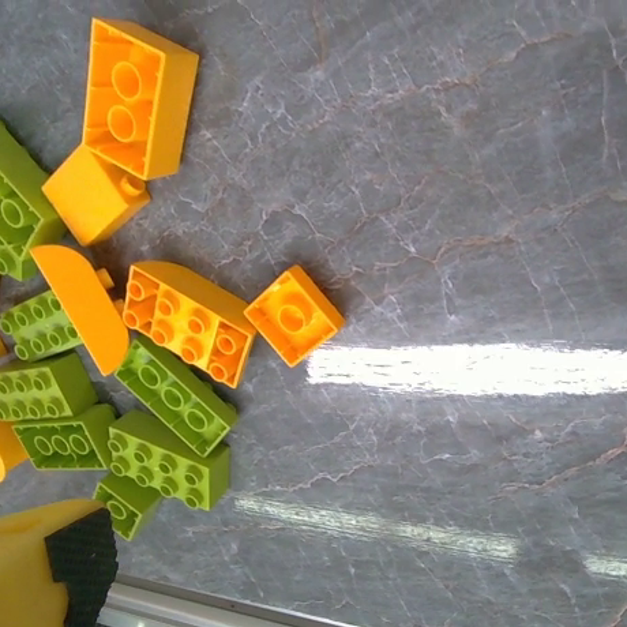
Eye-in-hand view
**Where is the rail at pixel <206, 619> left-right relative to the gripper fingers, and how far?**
11.6 centimeters left.

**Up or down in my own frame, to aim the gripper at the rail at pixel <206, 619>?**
Down.

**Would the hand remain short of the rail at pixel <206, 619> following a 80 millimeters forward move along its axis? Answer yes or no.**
Yes.

